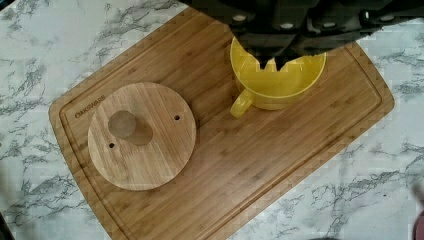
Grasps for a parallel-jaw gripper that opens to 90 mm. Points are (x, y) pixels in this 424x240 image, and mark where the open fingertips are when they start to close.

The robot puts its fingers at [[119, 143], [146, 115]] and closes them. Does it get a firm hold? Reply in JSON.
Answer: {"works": true}

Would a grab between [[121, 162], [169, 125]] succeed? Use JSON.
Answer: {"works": false, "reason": "slips"}

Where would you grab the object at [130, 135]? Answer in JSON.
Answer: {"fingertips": [[121, 149], [142, 108]]}

